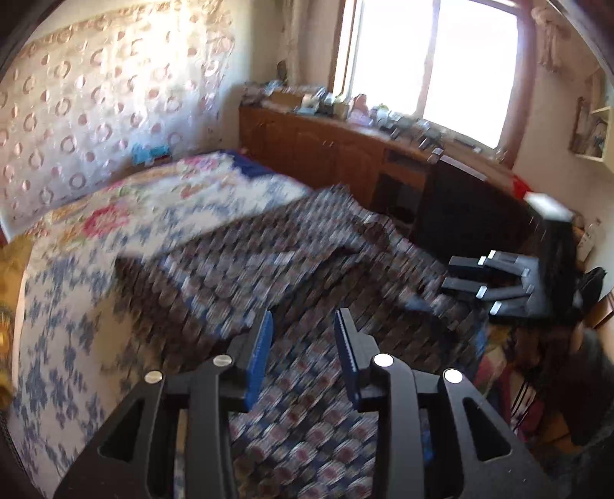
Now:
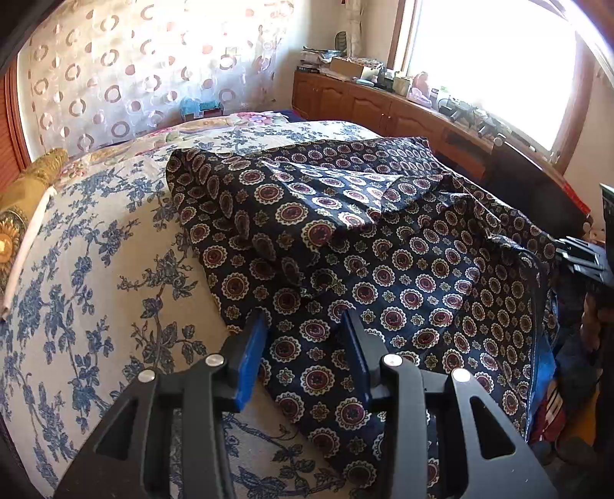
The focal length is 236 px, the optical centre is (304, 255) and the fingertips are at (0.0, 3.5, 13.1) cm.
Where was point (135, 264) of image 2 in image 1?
[108, 353]
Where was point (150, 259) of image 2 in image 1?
[117, 347]
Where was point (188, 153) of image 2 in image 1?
[126, 263]
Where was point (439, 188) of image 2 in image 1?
[336, 256]
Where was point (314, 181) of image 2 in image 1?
[211, 292]
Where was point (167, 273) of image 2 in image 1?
[131, 358]
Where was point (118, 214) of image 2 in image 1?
[86, 308]
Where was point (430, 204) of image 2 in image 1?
[319, 280]
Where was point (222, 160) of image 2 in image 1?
[149, 276]
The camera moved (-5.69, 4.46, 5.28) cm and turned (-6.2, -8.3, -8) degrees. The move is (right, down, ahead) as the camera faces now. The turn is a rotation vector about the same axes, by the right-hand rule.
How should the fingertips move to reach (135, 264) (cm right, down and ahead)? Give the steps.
In image 1: (108, 353)
Lens distortion: too large to triangulate
Estimated depth ~ 13.9 cm
Right of the camera ~ -12.3 cm
Down from the camera ~ 0.7 cm
Offset = (right, down, depth) - fingertips = (-12.3, 0.7, 13.9) - (0.0, 3.5, 13.1) = (-12.3, -2.8, 0.8) cm
Between the fingers? no
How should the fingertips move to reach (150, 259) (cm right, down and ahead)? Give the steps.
In image 1: (117, 347)
Lens distortion: too large to triangulate
Estimated depth ~ 14.4 cm
Right of the camera ~ -11.2 cm
Down from the camera ~ 0.3 cm
Offset = (right, down, depth) - fingertips = (-11.2, 0.3, 14.4) - (0.0, 3.5, 13.1) = (-11.2, -3.2, 1.3) cm
Between the fingers? no
